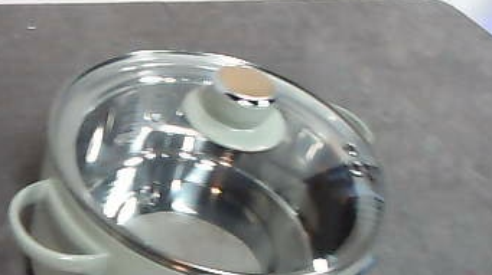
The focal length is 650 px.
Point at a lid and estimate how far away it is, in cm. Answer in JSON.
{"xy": [217, 164], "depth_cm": 54.2}
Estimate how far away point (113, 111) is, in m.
0.489
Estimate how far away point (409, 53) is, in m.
0.947
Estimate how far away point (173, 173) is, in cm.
54.6
